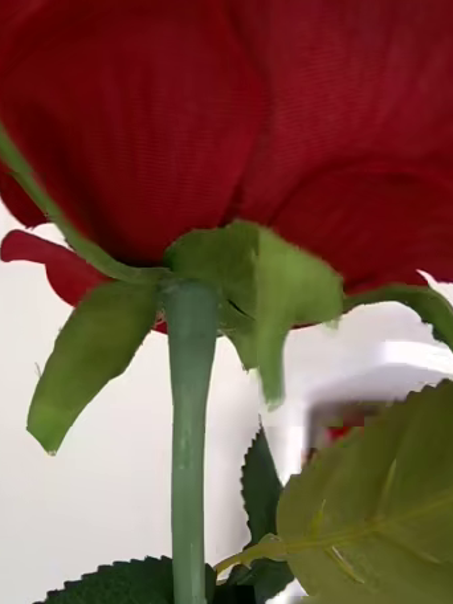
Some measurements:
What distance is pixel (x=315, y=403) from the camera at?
Somewhere near 35.9 cm.
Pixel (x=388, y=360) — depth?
Estimated at 30.9 cm.
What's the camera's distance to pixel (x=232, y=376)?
Close to 40.2 cm.
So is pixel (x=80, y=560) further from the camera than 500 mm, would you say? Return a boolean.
False
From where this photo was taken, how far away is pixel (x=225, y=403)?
39.1 cm, roughly.
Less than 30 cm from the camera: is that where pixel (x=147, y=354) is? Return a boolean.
False
